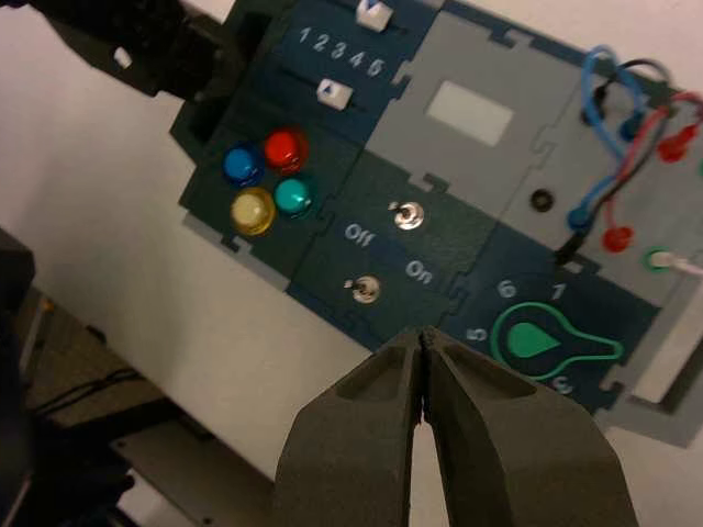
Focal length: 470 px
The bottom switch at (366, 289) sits 11.8 inches from the camera.
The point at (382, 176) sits 11.8 inches from the camera.
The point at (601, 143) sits 9.8 inches from the camera.
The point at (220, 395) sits 17.3 inches from the camera.
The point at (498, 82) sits 10.8 inches from the camera.
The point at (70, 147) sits 20.7 inches from the camera.
